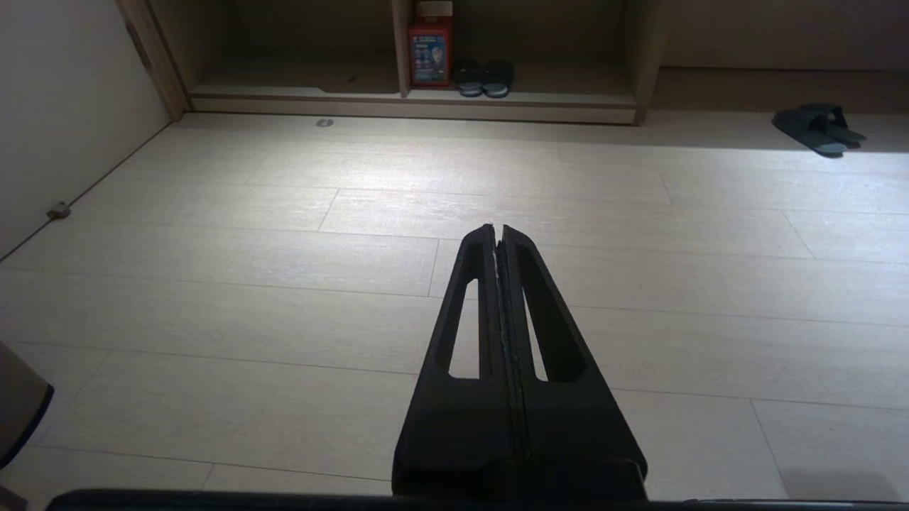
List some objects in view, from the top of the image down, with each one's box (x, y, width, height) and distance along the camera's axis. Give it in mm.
wooden cabinet: [120, 0, 789, 124]; 1802 mm
red box: [408, 18, 44, 69]; 1586 mm
dark gray slipper: [772, 109, 76, 49]; 1489 mm

